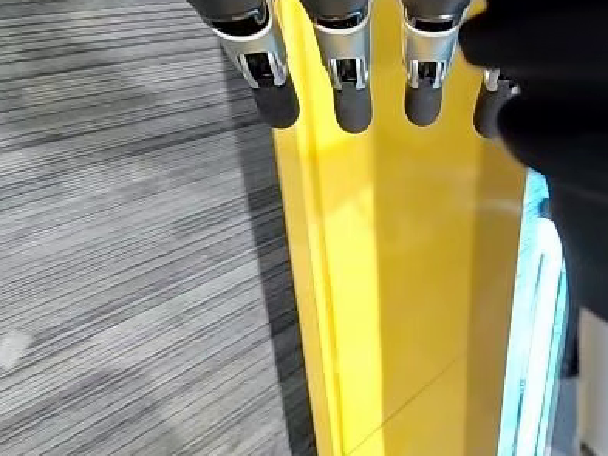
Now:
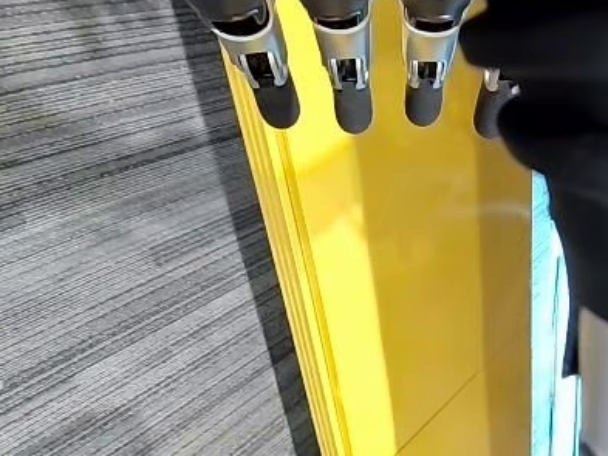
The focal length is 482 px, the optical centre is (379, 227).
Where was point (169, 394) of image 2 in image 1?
[177, 358]
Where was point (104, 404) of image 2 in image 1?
[118, 363]
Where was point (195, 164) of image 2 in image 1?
[219, 147]
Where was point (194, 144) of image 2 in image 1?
[219, 128]
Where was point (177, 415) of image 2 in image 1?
[182, 377]
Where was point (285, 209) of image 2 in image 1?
[308, 201]
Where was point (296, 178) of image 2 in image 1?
[320, 174]
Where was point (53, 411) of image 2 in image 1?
[72, 367]
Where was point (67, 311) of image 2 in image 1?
[93, 276]
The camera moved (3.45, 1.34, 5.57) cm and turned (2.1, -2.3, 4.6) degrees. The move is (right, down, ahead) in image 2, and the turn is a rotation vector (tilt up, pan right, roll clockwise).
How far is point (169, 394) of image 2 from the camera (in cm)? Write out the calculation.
In image 1: (177, 358)
Lens distortion: small
Corrected for the turn = (177, 358) rotated by (-2.1, 2.3, -4.6) degrees = (209, 390)
Parallax in x = 209 - 169 = 40 px
Pixels from centre = 209 - 379 = -170 px
Depth = (focal length * move right - pixels from centre * move ahead) / parallax = (482 * 3.45 - (-170) * 5.57) / 40 = (1662.9 - (-946.9)) / 40 = 2609.8 / 40 = 65.2 cm
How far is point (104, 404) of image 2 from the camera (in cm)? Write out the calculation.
In image 1: (118, 363)
Lens distortion: small
Corrected for the turn = (118, 363) rotated by (-2.1, 2.3, -4.6) degrees = (152, 399)
Parallax in x = 152 - 104 = 48 px
Pixels from centre = 152 - 379 = -227 px
Depth = (focal length * move right - pixels from centre * move ahead) / parallax = (482 * 3.45 - (-227) * 5.57) / 48 = (1662.9 - (-1264.39)) / 48 = 2927.29 / 48 = 61.0 cm
